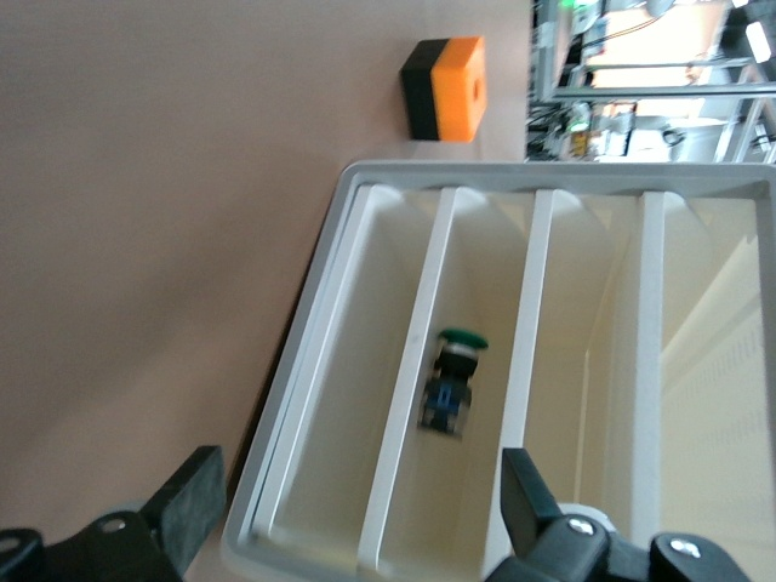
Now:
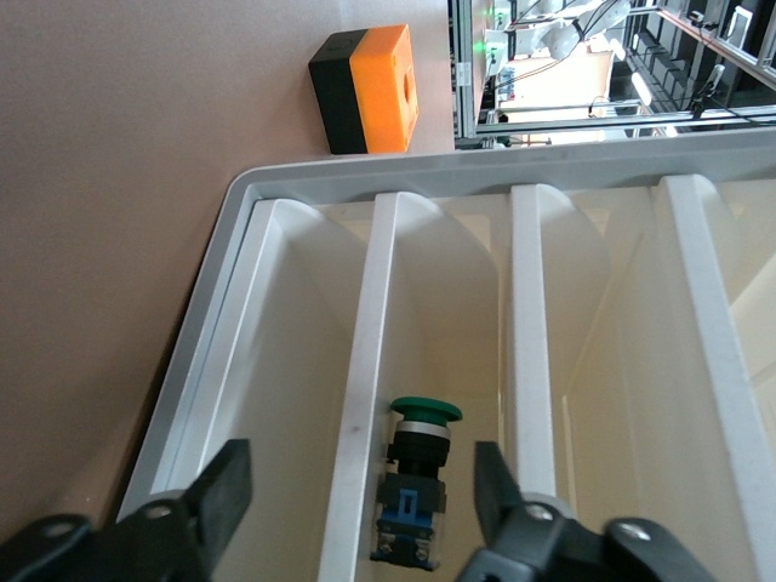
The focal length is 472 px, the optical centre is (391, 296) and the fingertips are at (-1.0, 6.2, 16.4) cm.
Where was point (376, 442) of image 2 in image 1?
[427, 357]
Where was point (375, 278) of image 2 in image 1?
[436, 248]
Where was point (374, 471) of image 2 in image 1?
[423, 374]
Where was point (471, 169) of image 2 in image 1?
[510, 175]
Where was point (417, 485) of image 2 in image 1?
[451, 384]
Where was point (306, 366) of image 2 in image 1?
[381, 308]
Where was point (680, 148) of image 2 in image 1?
[658, 173]
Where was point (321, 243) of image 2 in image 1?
[401, 217]
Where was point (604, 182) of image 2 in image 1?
[605, 191]
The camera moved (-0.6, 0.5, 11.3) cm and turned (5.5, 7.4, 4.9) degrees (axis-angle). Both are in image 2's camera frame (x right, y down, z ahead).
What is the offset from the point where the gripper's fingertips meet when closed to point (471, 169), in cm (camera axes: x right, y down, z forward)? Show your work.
Same point in image 1: (510, 175)
Lens distortion: small
With the camera's turn undone = (510, 175) rotated by (-5.5, -7.4, -4.9) degrees = (437, 218)
Disparity in y = 218 - 169 = 49 px
Pixels from centre = 218 - 296 = -78 px
Depth = (focal length * move down - pixels from centre * move ahead) / disparity = (472 * 0.5 - (-78) * 11.3) / 49 = (236 - (-881.4)) / 49 = 1117.4 / 49 = 22.8 cm
Right of the camera = (x - centre x) * depth / focal length = (471 - 391) * 22.8 / 472 = 3.9 cm
Down from the camera = (y - centre y) * depth / focal length = (169 - 296) * 22.8 / 472 = -6.1 cm
Offset = (right, down, depth) - fingertips = (3.9, -6.1, 22.8) - (-1.0, 6.2, 16.4) = (4.9, -12.3, 6.4) cm
Between the fingers? no
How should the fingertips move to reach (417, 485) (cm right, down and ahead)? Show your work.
Same point in image 1: (451, 384)
Lens distortion: small
With the camera's turn undone = (451, 384) rotated by (-5.5, -7.4, -4.9) degrees = (400, 428)
Disparity in y = 428 - 485 = -57 px
Pixels from centre = 428 - 296 = 132 px
Depth = (focal length * move down - pixels from centre * move ahead) / disparity = (472 * 0.5 - 132 * 11.3) / (-57) = (236 - 1491.6) / (-57) = -1255.6 / (-57) = 22.0 cm
Right of the camera = (x - centre x) * depth / focal length = (417 - 391) * 22.0 / 472 = 1.2 cm
Down from the camera = (y - centre y) * depth / focal length = (485 - 296) * 22.0 / 472 = 8.8 cm
Offset = (right, down, depth) - fingertips = (1.2, 8.8, 22.0) - (-1.0, 6.2, 16.4) = (2.2, 2.6, 5.6) cm
Between the fingers? no
